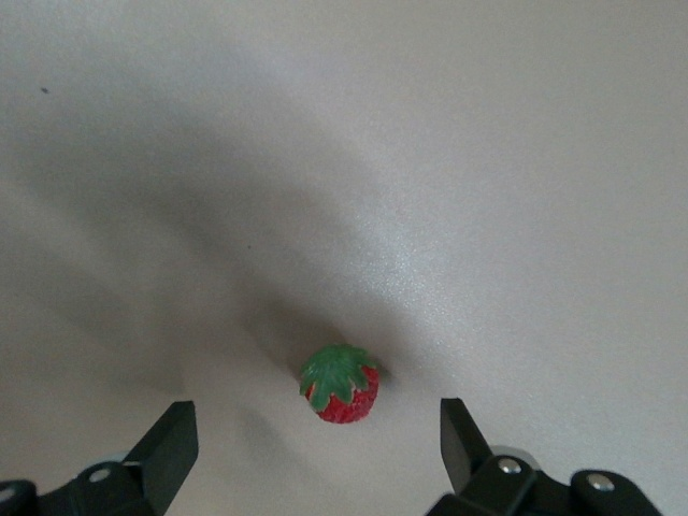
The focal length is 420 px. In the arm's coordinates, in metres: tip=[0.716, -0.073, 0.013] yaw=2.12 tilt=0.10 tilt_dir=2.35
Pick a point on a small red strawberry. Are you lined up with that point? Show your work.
Small red strawberry: pixel (340, 375)
Spot straight below the gripper: (319, 411)
Error right in the image: about 0.008 m
Error up in the image: about 0.015 m
Image right, in the arm's axes = (cos(yaw), sin(yaw)) = (cos(2.12), sin(2.12)) = (-0.522, 0.853)
Image up, in the arm's axes = (-sin(yaw), cos(yaw)) = (-0.853, -0.522)
Move = error right * image right + error up * image up = 0.008 * (-0.522, 0.853) + 0.015 * (-0.853, -0.522) = (-0.017, -0.001) m
New position = tip + move = (0.716, -0.073) + (-0.017, -0.001) = (0.699, -0.074) m
Distance to move = sqrt((-0.017)^2 + (-0.001)^2) = 0.017 m
Lined up (within 0.02 m)? 0.017 < 0.02, so yes
